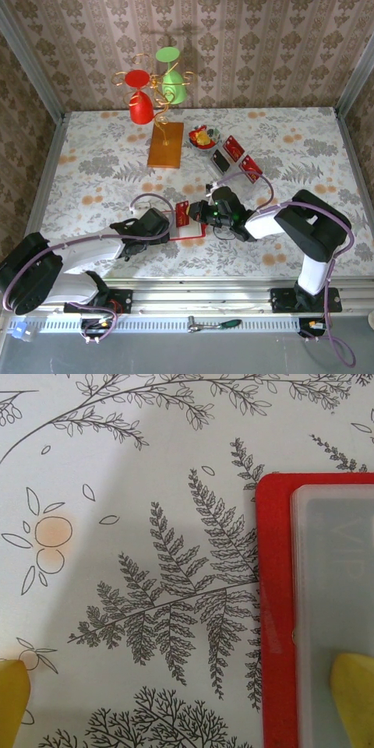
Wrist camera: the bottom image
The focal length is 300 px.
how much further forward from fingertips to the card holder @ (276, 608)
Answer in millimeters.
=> 15 millimeters
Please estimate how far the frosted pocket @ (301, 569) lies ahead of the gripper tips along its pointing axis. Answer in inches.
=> 0.9 inches
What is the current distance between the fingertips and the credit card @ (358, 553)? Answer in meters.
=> 0.072 meters
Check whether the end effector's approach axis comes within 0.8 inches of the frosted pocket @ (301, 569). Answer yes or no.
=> no
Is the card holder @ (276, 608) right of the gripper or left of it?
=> right
